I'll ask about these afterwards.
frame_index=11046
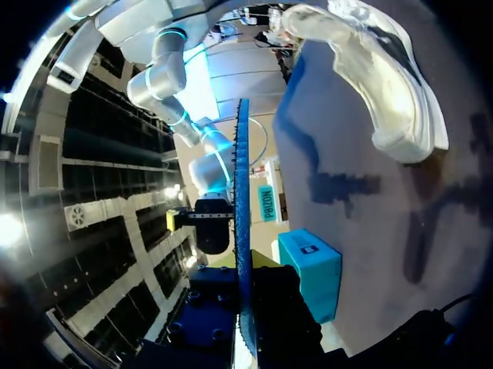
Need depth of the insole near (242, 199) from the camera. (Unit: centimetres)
Somewhere near 9 cm.
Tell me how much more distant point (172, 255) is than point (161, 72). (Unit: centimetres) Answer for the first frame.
Approximately 499 cm.
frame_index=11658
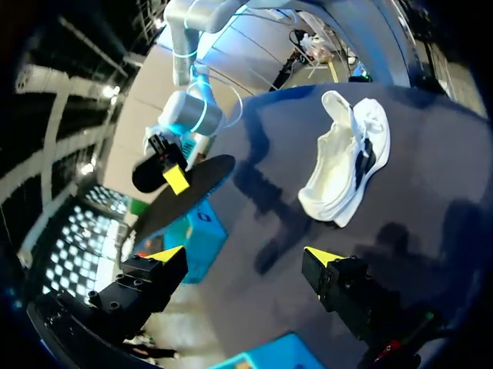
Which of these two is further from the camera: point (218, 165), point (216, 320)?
Point (216, 320), I'd say.
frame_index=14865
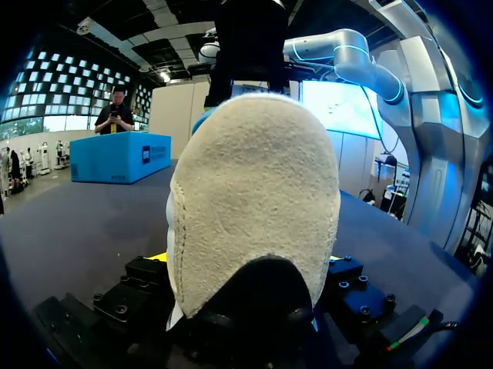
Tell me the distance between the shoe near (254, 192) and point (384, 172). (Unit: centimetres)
Looks like 306 cm.
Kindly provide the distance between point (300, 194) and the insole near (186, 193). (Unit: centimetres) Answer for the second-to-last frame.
I get 17 cm.
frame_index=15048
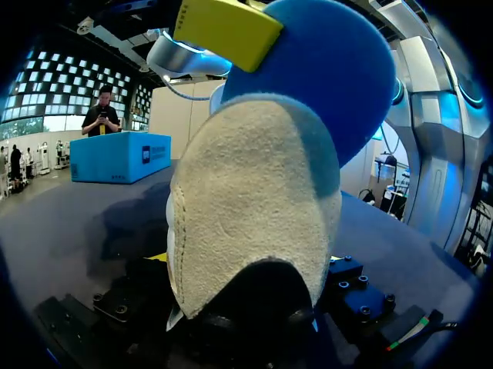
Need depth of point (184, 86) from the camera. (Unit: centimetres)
Maybe 215 cm.
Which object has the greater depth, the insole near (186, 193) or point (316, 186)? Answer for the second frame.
point (316, 186)
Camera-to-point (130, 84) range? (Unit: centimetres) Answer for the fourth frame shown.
It's 366 cm away.
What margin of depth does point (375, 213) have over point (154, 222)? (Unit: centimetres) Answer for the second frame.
5 cm behind.
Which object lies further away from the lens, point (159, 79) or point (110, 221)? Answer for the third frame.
Point (159, 79), by depth.
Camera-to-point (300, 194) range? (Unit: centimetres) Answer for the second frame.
25 cm from the camera.
